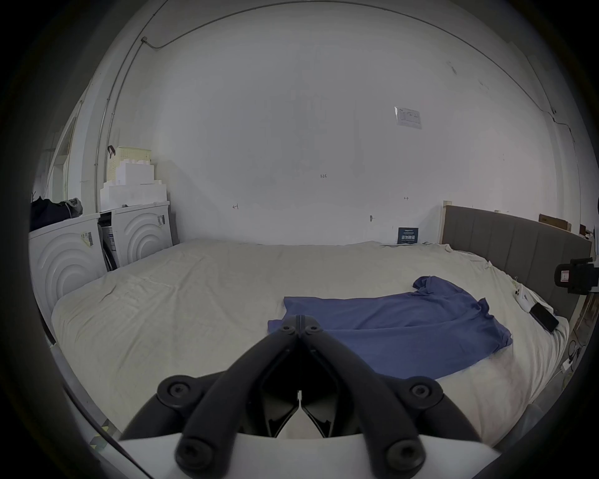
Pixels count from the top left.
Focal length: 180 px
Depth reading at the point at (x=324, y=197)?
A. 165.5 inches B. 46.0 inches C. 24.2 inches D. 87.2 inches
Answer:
B
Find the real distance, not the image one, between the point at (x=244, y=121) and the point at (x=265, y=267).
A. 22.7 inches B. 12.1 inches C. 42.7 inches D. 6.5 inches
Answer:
C
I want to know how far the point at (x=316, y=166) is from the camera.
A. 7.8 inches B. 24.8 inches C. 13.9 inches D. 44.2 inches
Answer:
D
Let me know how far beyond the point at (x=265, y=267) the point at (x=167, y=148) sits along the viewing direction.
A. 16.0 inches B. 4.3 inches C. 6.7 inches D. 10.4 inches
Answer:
A
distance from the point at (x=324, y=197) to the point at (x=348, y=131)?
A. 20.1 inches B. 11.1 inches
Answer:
A
